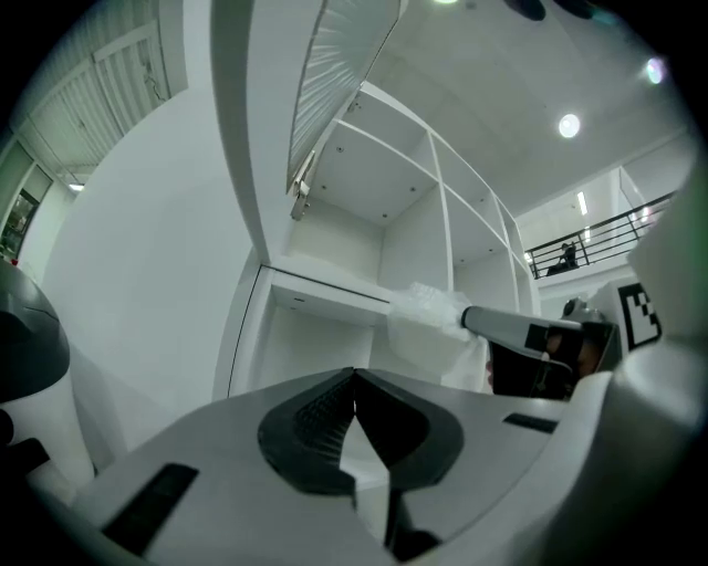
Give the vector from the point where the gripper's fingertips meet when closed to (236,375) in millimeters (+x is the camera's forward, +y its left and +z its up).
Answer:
(13, 114, -29)

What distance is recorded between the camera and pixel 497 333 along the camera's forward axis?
0.363 feet

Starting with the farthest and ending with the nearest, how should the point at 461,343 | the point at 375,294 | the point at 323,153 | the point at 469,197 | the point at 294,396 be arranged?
the point at 469,197, the point at 323,153, the point at 375,294, the point at 461,343, the point at 294,396

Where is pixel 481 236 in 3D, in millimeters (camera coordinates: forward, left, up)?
(463, -427, 161)

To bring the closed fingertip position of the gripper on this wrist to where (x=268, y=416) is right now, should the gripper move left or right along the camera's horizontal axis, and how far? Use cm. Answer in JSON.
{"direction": "left", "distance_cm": 4.0}

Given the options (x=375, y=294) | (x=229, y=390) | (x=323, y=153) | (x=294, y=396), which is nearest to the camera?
(x=294, y=396)

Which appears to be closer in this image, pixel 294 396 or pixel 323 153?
pixel 294 396

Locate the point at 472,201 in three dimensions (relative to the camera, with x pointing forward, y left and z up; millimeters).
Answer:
(650, -572, 396)

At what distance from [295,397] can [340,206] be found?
515 mm

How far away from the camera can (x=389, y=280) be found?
436 millimetres

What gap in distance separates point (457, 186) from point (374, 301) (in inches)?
29.58

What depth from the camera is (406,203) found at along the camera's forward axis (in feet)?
1.410

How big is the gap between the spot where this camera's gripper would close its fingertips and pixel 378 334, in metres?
0.314

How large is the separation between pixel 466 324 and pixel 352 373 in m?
0.122

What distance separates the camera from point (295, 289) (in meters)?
0.164

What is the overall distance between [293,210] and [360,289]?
13.7 centimetres

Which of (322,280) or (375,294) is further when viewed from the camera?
(375,294)

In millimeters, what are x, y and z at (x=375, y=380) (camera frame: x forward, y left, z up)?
(87, -13, -55)

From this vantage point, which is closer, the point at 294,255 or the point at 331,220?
the point at 294,255

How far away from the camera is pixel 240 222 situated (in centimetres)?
40.0

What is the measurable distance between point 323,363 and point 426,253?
0.345m

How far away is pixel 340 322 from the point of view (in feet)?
1.366

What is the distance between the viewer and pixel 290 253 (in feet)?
1.335

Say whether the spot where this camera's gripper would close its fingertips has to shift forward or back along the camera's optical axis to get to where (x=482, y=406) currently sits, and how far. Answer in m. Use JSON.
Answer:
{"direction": "back", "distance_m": 0.061}

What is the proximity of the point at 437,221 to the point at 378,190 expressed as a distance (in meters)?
0.181

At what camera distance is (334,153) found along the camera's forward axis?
322 millimetres

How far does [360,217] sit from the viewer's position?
518 mm
